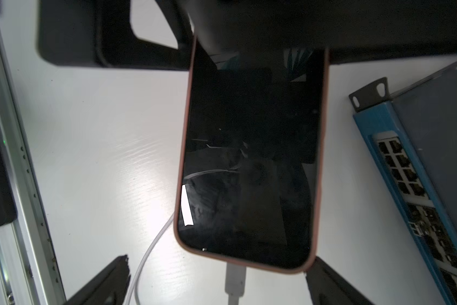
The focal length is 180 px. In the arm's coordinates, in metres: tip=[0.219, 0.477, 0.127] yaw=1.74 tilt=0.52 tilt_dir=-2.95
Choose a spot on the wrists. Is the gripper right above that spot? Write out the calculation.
Wrists: at (96, 294)
Spot straight below the gripper: (217, 265)
Error right in the picture ≈ -0.048 m
Error up in the picture ≈ 0.000 m
Picture right, in the arm's axes = (cos(yaw), sin(yaw)) = (cos(1.74), sin(1.74)) = (-0.168, 0.986)
Picture up, in the arm's axes = (-sin(yaw), cos(yaw)) = (-0.986, -0.168)
Move = error right × picture right + error up × picture up = -0.048 × (-0.168, 0.986) + 0.000 × (-0.986, -0.168) = (0.008, -0.047) m
Goal = tip + move = (0.219, 0.477) + (0.008, -0.047) = (0.227, 0.430) m
Distance to move = √(0.008² + (-0.047)²) = 0.048 m
Lined up (within 0.02 m)? 0.048 ≥ 0.02, so no
